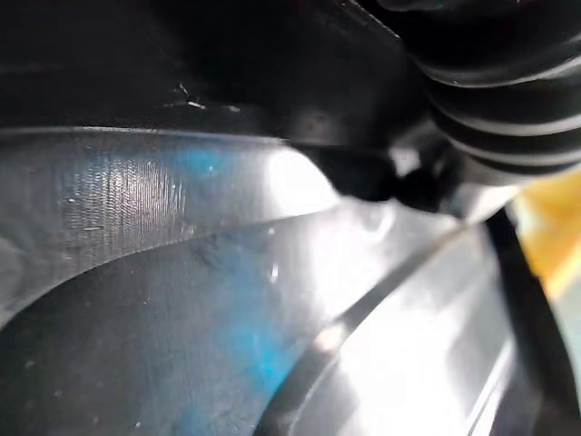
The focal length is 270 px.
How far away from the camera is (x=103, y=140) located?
0.064 m

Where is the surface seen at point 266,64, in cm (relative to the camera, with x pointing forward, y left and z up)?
(6.6, 0.8, 3.8)

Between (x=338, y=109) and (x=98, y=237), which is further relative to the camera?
(x=338, y=109)

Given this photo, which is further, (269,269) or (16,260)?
(269,269)

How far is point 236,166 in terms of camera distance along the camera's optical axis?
83mm

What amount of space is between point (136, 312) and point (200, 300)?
0.015 m

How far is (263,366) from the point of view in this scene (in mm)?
82

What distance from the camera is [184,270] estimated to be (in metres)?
0.074

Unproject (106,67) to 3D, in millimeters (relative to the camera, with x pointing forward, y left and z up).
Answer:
(56, 39, 32)

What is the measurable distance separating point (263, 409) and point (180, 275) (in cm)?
4.5

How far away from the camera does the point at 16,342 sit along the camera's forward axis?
2.14 inches

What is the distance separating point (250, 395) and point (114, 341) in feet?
0.127

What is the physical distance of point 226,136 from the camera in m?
0.081

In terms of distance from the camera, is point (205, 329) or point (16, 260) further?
point (205, 329)

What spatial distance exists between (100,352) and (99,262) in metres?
0.020

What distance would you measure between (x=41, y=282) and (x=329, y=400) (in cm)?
8.4

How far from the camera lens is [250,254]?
0.085m

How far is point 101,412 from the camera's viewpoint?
6.0cm

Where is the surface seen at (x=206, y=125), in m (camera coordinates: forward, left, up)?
(0.076, 0.025, 0.027)

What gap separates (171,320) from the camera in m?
0.071

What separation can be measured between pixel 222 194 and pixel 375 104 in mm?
55
